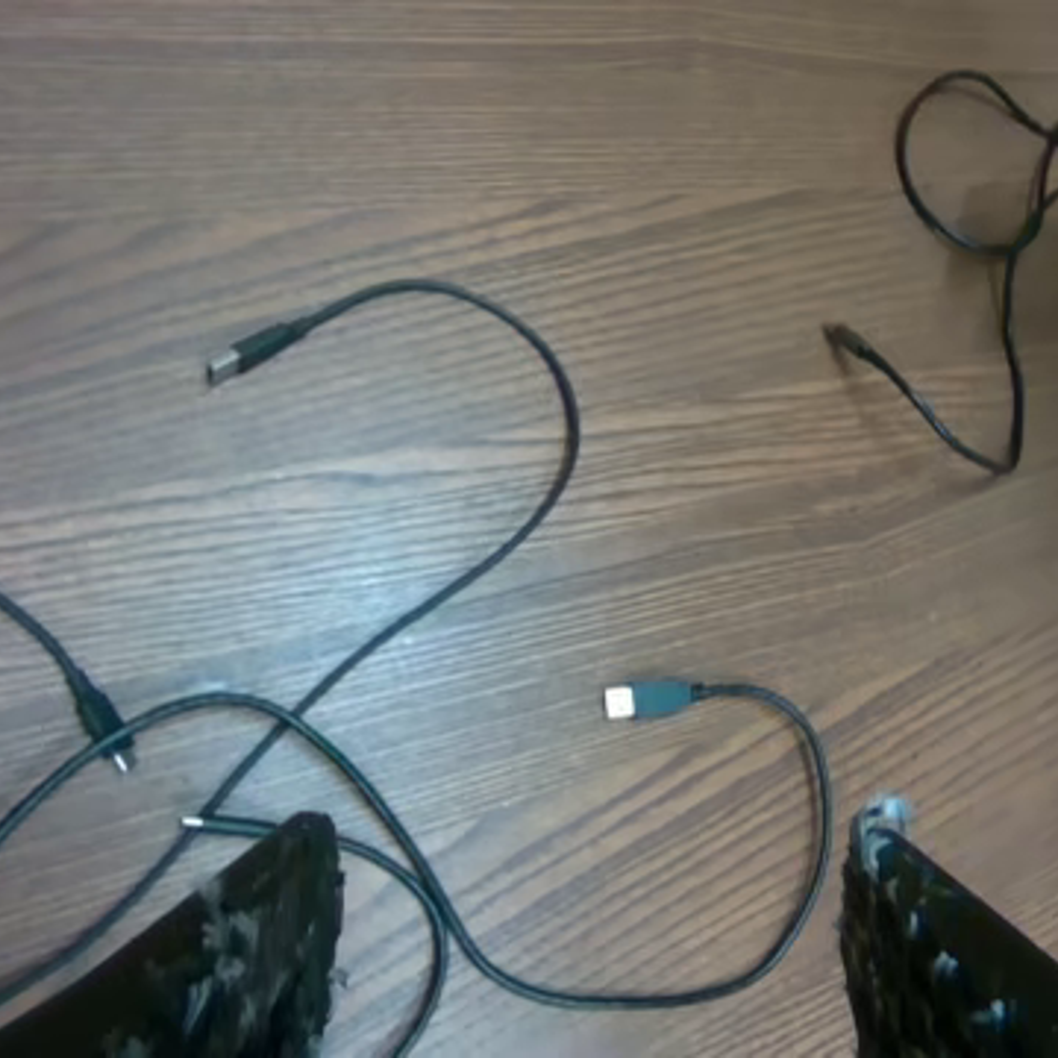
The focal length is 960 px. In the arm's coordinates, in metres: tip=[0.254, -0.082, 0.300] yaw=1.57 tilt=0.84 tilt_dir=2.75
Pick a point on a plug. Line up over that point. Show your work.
Plug: at (648, 700)
Where the gripper would land: (290, 839)
Gap right in the image: about 0.149 m
Gap up in the image: about 0.061 m
Image right, in the arm's axes = (cos(yaw), sin(yaw)) = (cos(1.57), sin(1.57)) = (0.001, 1.000)
Image up, in the arm's axes = (-sin(yaw), cos(yaw)) = (-1.000, 0.001)
Move = gap right * image right + gap up * image up = 0.149 * (0.001, 1.000) + 0.061 * (-1.000, 0.001) = (-0.061, 0.149) m
Goal = tip + move = (0.254, -0.082) + (-0.061, 0.149) = (0.193, 0.067) m
Distance to move = sqrt((-0.061)^2 + 0.149^2) = 0.161 m
Already lined up (within 0.02 m)? 0.161 >= 0.02, so no
